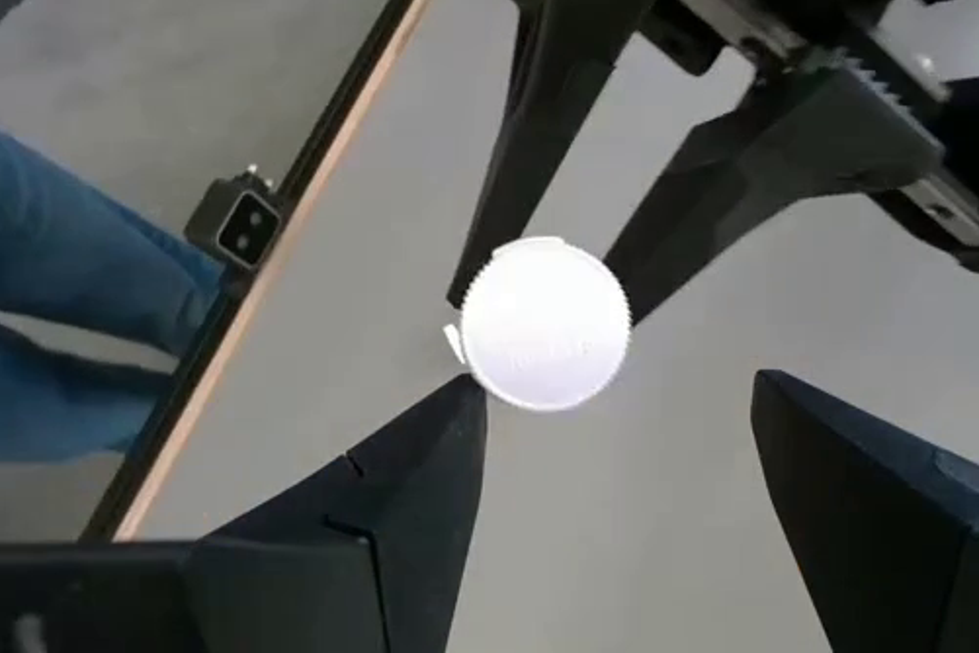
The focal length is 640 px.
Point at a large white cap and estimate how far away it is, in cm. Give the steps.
Location: (546, 311)
Edge pixels: (470, 289), (621, 364)
Size in pixels = √((621 - 470)² + (364 - 289)²) = 169 px
True size ≈ 2.5 cm
Distance from the camera = focal length · true size / size in pixels = 640 · 2.5 / 169 = 9.5 cm
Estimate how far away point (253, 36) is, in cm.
174.3
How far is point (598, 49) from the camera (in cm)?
10.7
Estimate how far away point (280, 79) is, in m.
1.680
